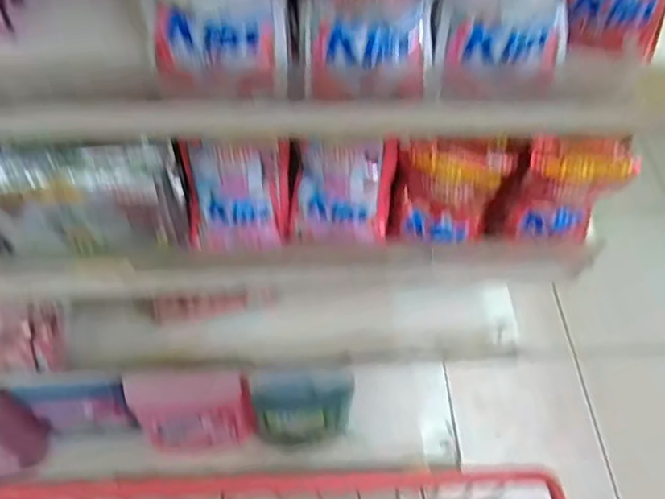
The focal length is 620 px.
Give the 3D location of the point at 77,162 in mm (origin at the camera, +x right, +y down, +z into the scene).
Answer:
(-188, -64, 461)

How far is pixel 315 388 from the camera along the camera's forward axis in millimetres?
983

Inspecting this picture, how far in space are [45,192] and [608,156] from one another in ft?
1.451

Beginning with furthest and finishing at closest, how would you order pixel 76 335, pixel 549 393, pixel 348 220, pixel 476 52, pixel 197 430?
1. pixel 549 393
2. pixel 197 430
3. pixel 76 335
4. pixel 348 220
5. pixel 476 52

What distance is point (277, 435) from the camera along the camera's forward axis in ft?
3.579

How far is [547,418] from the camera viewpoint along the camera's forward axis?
55.56 inches

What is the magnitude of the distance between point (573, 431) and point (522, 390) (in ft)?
0.445

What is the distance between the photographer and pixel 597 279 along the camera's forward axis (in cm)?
178.0

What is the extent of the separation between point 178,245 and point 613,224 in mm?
1497

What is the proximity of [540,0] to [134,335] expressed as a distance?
2.104ft

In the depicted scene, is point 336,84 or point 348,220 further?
point 348,220

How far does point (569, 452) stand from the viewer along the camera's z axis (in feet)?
4.492

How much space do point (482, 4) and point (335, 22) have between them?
0.295 feet

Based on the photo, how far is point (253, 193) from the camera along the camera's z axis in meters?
0.541

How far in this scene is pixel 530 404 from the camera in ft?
4.691

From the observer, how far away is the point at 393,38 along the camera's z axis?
383 mm

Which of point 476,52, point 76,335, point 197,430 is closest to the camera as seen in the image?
point 476,52

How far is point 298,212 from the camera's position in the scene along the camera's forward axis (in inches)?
22.73

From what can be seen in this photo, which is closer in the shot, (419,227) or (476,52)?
(476,52)

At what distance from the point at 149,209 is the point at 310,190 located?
0.143 meters

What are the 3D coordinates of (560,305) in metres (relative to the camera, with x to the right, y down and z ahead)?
(0.559, 0.137, 1.529)

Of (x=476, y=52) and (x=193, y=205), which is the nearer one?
(x=476, y=52)

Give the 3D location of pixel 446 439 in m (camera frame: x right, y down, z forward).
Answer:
(0.219, 0.366, 1.199)
